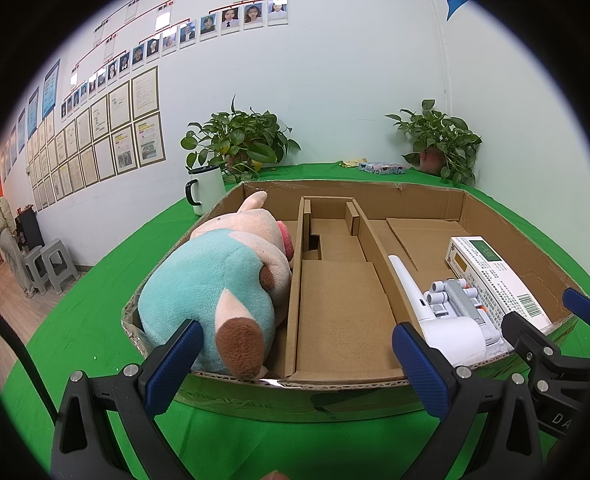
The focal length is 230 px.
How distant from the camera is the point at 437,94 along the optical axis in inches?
31.57

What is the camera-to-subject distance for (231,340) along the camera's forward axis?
0.086 metres

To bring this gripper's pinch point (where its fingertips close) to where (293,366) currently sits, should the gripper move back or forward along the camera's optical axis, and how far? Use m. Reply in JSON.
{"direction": "back", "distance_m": 0.032}

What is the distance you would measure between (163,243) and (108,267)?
5.09 inches

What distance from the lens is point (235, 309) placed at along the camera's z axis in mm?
100

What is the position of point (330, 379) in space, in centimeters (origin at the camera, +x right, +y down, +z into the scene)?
(1.5, 5.5, 8.9)

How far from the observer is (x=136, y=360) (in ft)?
0.534

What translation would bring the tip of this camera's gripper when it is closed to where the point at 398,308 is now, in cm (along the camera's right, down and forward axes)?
(7.0, 0.1, 1.0)

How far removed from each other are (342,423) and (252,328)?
10.5 centimetres

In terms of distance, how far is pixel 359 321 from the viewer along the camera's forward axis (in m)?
0.141

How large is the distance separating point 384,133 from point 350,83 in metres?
0.314

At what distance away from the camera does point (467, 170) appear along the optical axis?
728 mm

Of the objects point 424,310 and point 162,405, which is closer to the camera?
point 162,405

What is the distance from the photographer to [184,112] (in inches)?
37.82

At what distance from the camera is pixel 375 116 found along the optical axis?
0.935m

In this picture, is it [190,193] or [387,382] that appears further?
[190,193]

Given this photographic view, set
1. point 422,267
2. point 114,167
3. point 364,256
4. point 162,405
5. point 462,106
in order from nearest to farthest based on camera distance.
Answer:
point 162,405 < point 364,256 < point 422,267 < point 462,106 < point 114,167

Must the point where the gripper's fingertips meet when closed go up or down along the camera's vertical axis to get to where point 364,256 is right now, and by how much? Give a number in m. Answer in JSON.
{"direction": "up", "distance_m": 0.033}

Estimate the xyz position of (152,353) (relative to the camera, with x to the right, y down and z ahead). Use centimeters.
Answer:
(-5.7, 3.9, 7.1)

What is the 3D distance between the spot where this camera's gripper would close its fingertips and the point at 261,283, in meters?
0.031

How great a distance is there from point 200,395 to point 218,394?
0.018m

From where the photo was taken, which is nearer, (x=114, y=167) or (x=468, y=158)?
(x=468, y=158)

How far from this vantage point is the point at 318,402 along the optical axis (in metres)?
0.095

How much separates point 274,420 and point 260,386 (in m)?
0.064

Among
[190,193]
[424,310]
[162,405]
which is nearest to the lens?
[162,405]

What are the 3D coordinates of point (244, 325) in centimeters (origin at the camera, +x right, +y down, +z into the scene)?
(-2.2, 2.9, 8.9)

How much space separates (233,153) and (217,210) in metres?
0.639
